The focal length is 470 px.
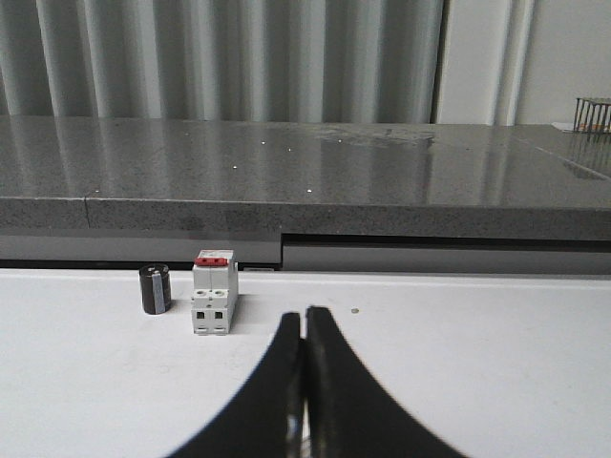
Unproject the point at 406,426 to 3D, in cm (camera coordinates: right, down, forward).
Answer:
(1.5, 3.0, 6.7)

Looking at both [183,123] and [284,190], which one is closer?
[284,190]

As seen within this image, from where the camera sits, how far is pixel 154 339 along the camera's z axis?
1.481 ft

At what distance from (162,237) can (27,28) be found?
2.697ft

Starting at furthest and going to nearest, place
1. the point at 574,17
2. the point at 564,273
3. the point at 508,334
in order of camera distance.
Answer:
the point at 574,17
the point at 564,273
the point at 508,334

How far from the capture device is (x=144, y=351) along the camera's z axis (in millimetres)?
434

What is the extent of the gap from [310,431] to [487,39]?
111.3 centimetres

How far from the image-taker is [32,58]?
1110 millimetres

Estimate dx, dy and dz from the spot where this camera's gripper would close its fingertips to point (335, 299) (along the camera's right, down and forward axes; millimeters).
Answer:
(34, 58, 406)

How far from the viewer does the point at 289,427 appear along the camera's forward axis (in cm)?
6.8

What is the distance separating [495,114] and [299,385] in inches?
44.67

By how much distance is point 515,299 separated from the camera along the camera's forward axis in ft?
1.742

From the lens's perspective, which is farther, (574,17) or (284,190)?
(574,17)

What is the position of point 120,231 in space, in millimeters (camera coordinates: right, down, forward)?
(-221, 16, 576)

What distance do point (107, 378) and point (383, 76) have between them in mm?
881

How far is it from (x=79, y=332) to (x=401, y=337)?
313 mm

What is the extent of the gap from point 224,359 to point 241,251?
0.178m

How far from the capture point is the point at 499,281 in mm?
566

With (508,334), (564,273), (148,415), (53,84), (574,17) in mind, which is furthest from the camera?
(53,84)

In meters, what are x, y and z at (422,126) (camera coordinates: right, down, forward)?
(0.267, -0.204, 1.049)

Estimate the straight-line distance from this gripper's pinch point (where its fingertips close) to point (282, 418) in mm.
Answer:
47

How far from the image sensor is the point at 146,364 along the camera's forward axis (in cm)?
41.6

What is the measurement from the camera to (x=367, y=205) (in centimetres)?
54.9

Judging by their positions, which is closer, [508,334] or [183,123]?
[508,334]

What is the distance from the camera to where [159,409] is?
0.368 metres

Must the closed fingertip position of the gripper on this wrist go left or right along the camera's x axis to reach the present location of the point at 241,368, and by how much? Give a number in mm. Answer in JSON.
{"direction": "left", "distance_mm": 57}

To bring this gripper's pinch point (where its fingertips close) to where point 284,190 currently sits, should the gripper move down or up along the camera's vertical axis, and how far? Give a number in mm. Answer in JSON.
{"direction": "up", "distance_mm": 67}
